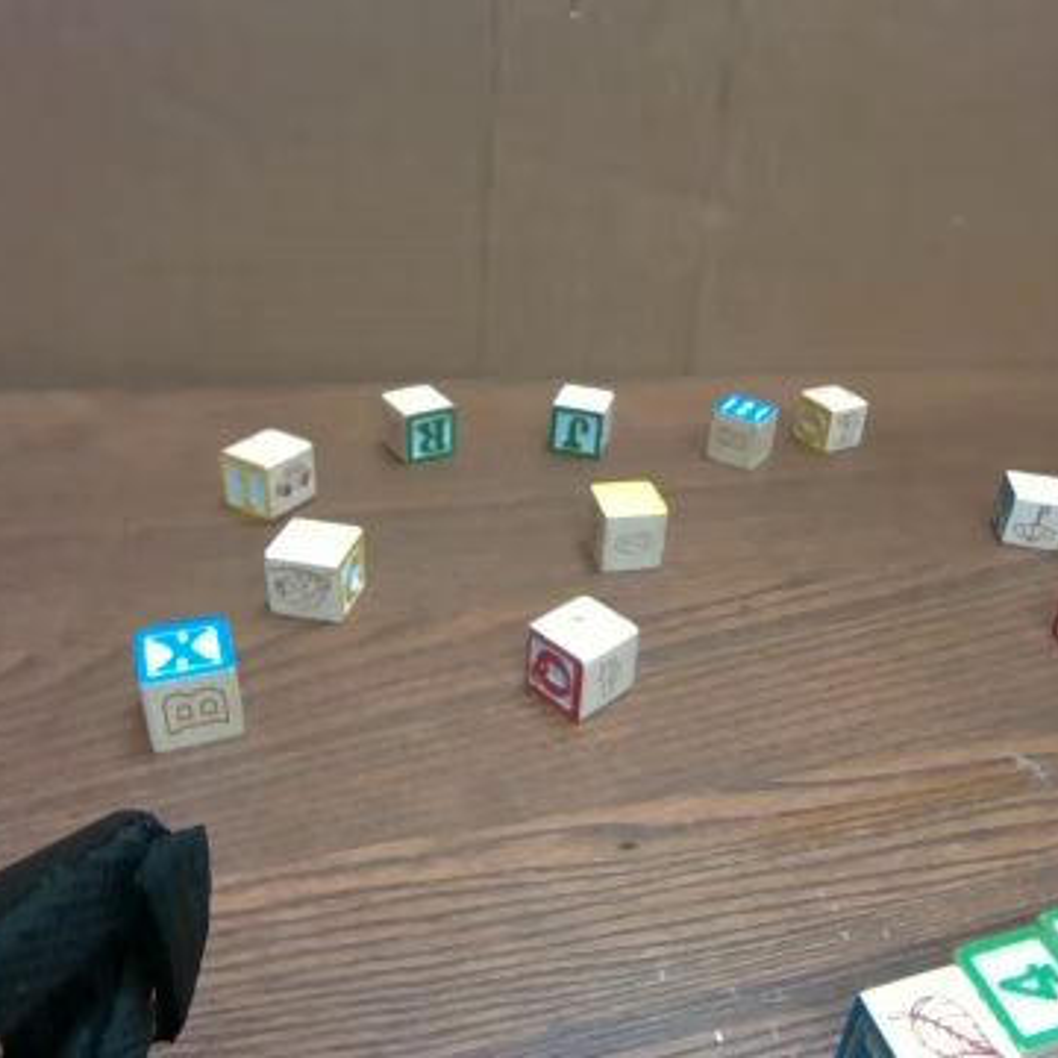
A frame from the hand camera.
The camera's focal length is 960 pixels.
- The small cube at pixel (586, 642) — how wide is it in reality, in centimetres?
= 4.4
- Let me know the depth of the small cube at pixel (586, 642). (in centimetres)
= 35.1
